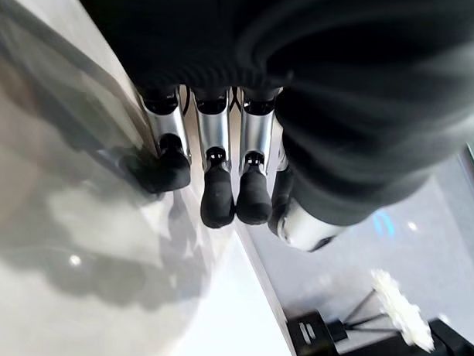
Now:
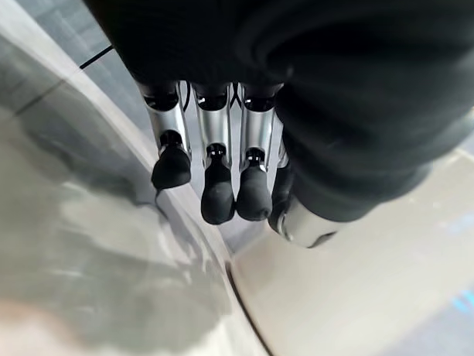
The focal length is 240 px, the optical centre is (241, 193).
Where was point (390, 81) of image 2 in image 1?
on the gripper
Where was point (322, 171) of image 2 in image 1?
on the gripper
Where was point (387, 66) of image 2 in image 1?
on the gripper
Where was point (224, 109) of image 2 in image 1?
on the gripper
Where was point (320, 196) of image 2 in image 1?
on the gripper
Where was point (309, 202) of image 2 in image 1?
on the gripper
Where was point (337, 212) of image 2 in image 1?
on the gripper
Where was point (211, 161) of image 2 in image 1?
on the gripper
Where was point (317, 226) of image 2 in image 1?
on the gripper
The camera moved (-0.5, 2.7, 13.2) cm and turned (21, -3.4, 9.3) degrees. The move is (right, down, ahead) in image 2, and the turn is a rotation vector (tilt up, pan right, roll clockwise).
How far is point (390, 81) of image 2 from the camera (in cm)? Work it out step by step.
Same point in image 1: it moves with the camera, so can't triangulate
Depth ≈ 3.8 cm
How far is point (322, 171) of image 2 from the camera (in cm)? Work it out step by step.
Same point in image 1: it moves with the camera, so can't triangulate
Depth ≈ 6.0 cm
